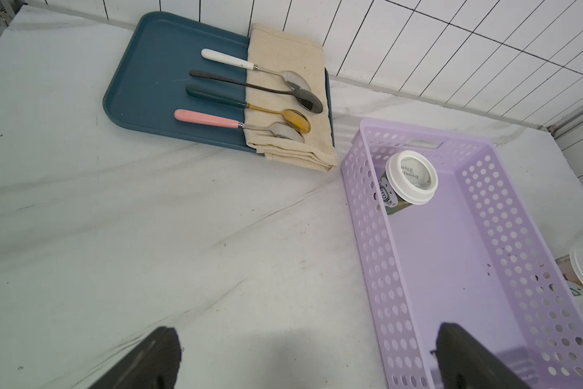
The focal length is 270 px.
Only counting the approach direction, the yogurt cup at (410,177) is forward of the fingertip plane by 27 centimeters.
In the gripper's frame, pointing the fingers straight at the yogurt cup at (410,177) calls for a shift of 15 centimeters right and 8 centimeters down.
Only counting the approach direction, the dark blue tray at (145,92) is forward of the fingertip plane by 32 centimeters.
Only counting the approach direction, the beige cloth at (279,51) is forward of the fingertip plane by 44 centimeters.
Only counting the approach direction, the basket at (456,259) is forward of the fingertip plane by 26 centimeters.
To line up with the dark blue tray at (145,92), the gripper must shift left.
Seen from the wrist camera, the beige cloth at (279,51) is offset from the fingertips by 3 centimeters left.
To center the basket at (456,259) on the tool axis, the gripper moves 24 centimeters right and 20 centimeters down.
